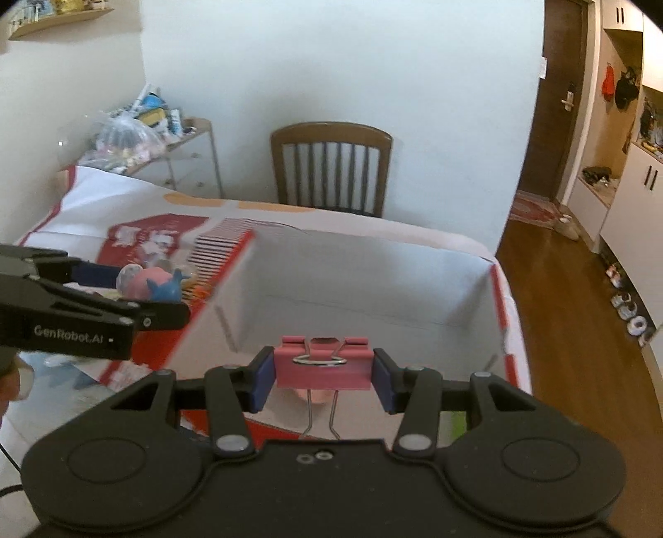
> How far from the camera would you say the point at (376,168) is?
Approximately 111.1 cm.
> Please tell me the depth of the point at (527,257) as seen from the camera.
I'd say 172.3 cm.
> Assess if the point at (584,297) is at a larger distance from the camera than the point at (450,336).
yep
> Does the point at (267,404) fall at a range of less than 50 cm from the camera?
yep
> Tell me how far it is between the point at (397,296) and the point at (527,257).
That's roughly 185.7 cm.
